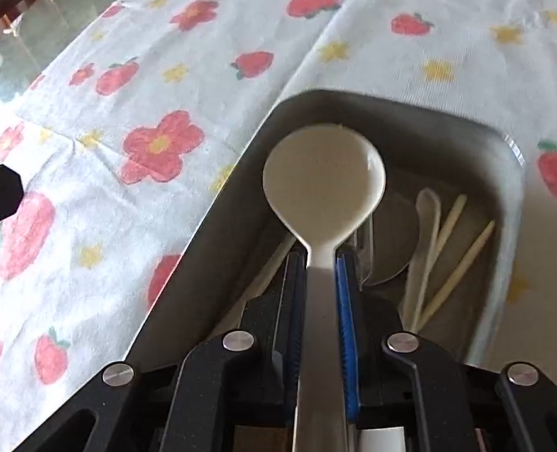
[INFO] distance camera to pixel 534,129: 20.4 centimeters.
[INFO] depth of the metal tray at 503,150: 14.7 centimeters.
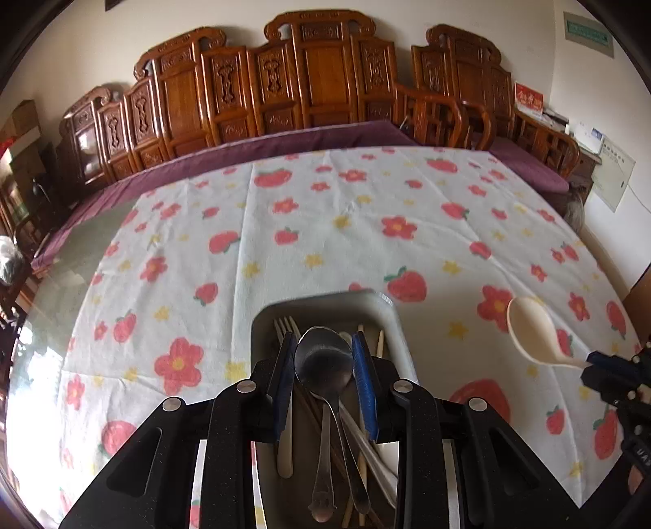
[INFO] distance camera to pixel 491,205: 39.2 centimeters.
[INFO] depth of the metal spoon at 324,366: 12.1 centimeters.
